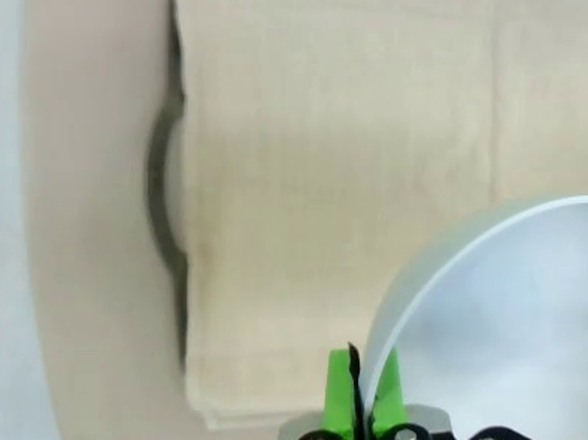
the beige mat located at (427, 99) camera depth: 335 mm.
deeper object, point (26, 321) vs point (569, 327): Point (26, 321).
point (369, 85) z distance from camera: 330 mm.
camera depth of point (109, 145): 323 mm.
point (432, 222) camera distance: 351 mm.
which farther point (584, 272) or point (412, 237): Point (412, 237).
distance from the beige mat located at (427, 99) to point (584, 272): 207 mm.
